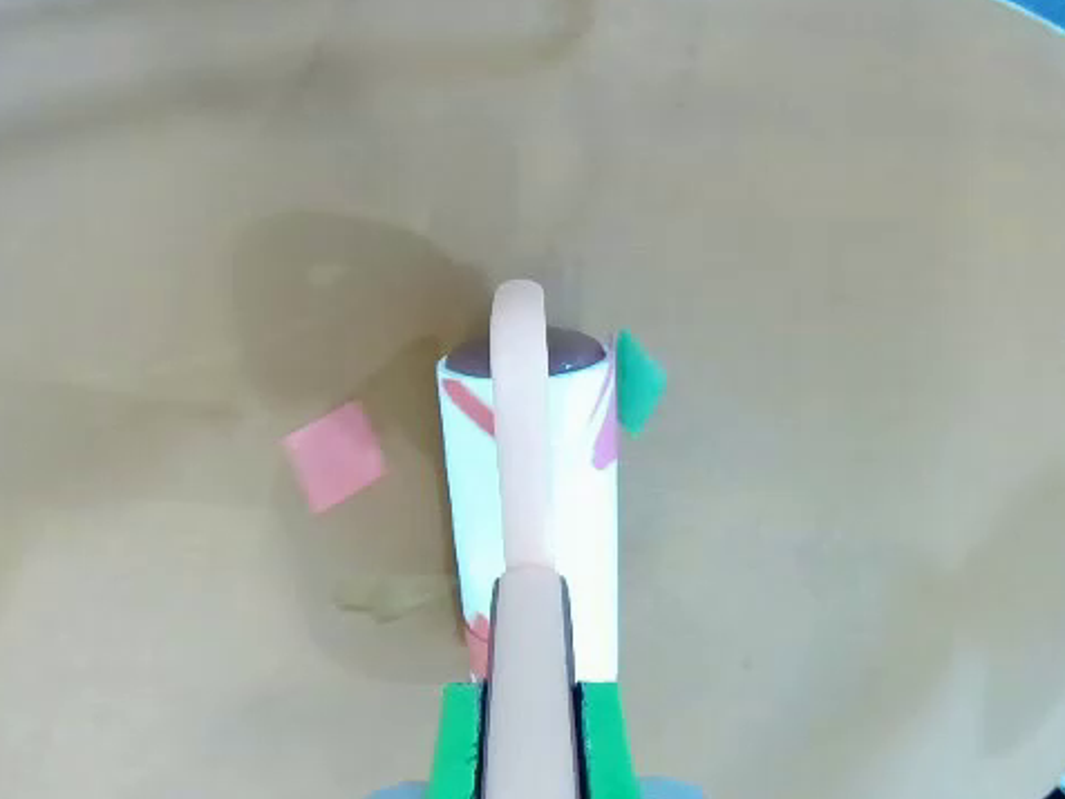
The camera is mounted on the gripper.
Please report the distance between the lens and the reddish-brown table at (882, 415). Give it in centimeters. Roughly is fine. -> 31 centimeters
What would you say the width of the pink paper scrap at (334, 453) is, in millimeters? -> 24 millimeters
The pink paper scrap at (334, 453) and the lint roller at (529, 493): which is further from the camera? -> the pink paper scrap
